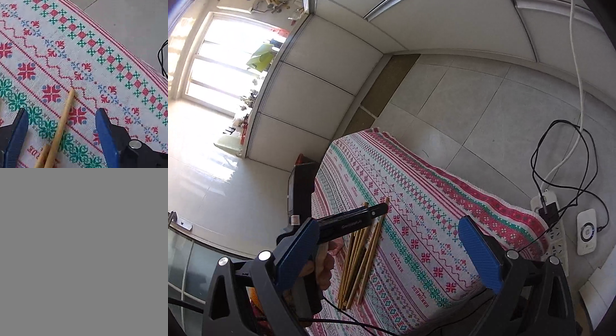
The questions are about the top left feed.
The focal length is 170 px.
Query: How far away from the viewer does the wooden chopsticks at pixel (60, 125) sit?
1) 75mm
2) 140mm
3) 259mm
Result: 2)
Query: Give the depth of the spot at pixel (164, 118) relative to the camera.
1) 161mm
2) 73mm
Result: 1)
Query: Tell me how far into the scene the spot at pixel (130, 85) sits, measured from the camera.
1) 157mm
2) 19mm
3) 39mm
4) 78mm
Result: 1)
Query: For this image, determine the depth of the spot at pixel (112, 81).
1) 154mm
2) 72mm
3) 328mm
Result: 1)
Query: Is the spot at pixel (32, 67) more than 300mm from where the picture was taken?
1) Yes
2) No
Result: 2)
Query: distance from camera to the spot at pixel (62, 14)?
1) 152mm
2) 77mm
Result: 1)
